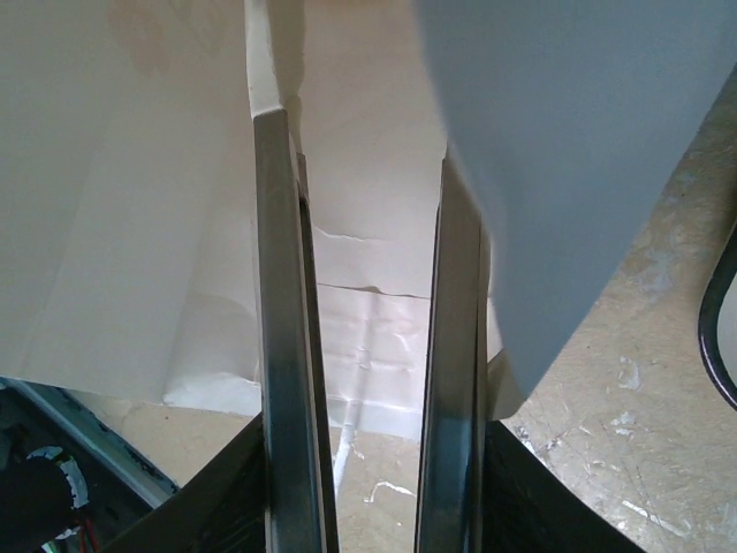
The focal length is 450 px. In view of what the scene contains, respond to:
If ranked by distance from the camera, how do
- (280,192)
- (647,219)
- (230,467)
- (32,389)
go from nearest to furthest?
(230,467)
(280,192)
(647,219)
(32,389)

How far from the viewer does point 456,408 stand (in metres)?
0.07

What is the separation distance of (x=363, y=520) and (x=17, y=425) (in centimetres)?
30.7

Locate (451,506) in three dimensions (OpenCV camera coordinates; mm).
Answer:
(13, 37, 71)

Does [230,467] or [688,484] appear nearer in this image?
[230,467]

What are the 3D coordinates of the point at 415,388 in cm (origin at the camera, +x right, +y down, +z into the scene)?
(2.4, 6.0, 23.5)

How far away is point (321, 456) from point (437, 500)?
20 millimetres

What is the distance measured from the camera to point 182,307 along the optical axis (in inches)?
11.18

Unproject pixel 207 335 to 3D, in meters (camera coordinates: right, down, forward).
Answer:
(-0.101, 0.039, 0.284)

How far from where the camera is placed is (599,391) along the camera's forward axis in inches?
7.99

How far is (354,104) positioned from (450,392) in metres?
0.19

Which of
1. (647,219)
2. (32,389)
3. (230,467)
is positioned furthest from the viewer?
(32,389)

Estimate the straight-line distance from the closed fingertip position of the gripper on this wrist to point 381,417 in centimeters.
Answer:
15.6

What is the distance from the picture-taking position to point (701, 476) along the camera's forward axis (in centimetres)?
19.0

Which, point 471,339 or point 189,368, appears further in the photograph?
point 189,368

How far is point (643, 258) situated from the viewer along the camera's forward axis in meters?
0.19

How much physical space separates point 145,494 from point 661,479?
323 mm

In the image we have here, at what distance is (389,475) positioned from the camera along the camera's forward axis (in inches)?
9.75

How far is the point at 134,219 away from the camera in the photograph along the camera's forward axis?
0.904 ft

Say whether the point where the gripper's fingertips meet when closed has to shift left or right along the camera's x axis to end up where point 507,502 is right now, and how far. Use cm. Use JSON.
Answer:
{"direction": "right", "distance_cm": 1.8}

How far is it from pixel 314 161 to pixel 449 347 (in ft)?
0.58

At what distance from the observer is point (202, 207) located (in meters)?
0.27

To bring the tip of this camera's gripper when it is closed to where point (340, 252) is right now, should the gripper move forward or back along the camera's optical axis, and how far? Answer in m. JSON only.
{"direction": "forward", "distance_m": 0.142}

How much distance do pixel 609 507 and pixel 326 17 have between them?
27.2 centimetres

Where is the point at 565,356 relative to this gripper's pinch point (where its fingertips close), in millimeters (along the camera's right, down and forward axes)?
(90, 6, 112)

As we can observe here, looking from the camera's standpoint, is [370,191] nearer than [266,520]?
No

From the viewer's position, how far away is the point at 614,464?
0.20 meters
